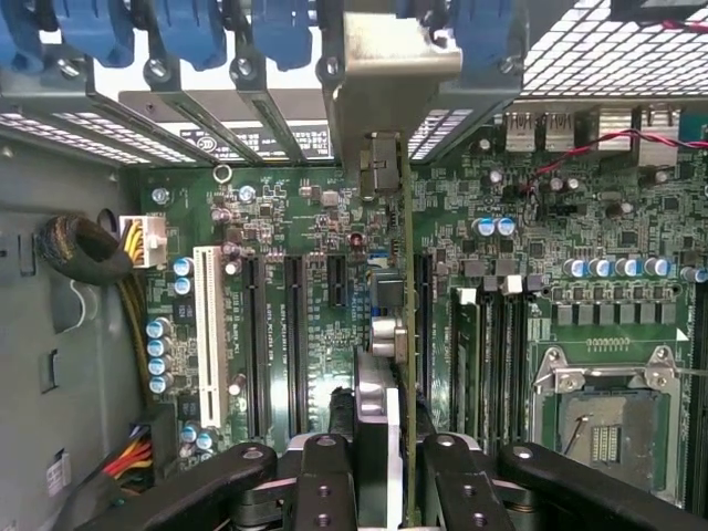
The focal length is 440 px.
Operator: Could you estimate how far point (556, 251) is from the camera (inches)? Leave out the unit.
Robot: 8.4
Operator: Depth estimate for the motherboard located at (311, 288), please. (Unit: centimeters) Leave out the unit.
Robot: 21.3
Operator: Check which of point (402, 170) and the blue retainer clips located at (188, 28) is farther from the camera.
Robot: point (402, 170)
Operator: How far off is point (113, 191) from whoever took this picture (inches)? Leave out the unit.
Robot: 7.8
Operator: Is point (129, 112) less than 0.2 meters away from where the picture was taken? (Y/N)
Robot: Y
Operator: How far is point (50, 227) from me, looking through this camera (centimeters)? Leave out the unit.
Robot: 15.1
